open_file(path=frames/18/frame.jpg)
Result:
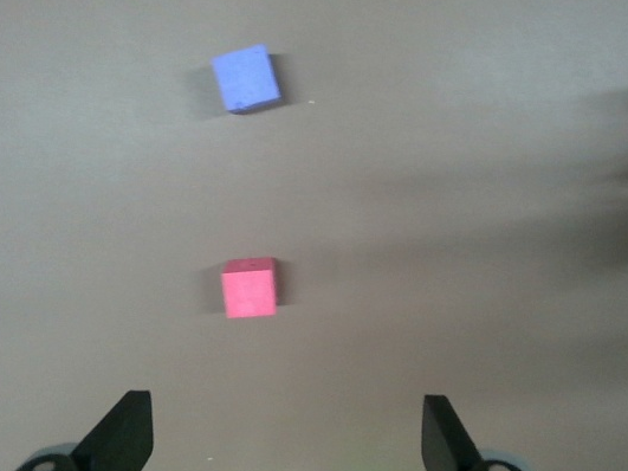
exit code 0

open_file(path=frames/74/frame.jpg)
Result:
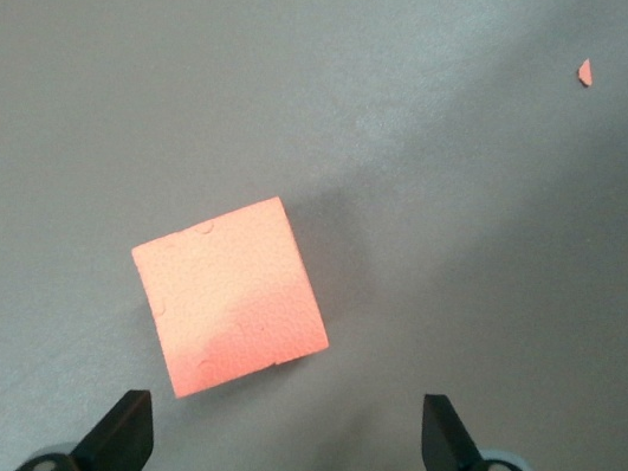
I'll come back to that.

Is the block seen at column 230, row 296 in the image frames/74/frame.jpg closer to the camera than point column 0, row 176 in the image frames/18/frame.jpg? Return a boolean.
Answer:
true
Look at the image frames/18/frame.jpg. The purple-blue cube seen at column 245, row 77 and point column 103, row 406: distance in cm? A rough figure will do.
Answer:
50
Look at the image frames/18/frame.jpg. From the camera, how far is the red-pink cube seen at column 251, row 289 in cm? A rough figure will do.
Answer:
57
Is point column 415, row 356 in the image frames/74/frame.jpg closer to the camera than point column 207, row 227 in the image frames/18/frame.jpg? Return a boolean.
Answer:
true
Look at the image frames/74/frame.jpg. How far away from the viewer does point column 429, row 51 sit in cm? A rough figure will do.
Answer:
24
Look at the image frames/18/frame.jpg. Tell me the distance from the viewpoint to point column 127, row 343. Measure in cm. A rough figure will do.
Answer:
63
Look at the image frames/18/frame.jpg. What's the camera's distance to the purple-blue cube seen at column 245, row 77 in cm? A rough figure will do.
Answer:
52
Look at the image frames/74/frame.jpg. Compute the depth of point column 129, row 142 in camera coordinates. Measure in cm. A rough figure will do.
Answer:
23
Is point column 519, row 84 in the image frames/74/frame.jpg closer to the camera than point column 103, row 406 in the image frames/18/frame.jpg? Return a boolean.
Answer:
true
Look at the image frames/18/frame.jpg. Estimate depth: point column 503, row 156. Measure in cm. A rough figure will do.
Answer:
61
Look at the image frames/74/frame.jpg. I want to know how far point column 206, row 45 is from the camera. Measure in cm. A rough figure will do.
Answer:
24
